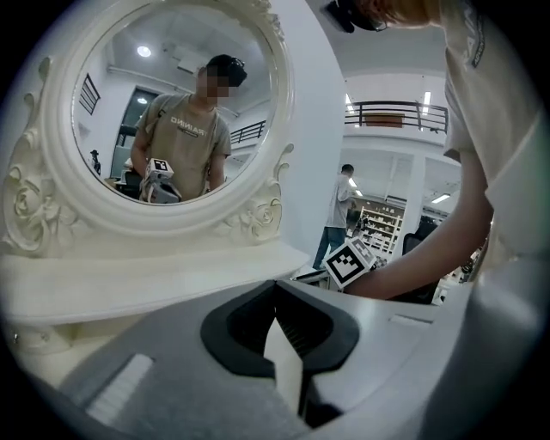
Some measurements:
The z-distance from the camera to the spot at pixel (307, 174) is 21.3 inches.
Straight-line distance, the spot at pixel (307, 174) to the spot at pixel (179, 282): 22.0 inches.
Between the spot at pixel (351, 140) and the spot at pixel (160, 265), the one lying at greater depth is the spot at pixel (351, 140).
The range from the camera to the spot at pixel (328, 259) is 9.0 inches.
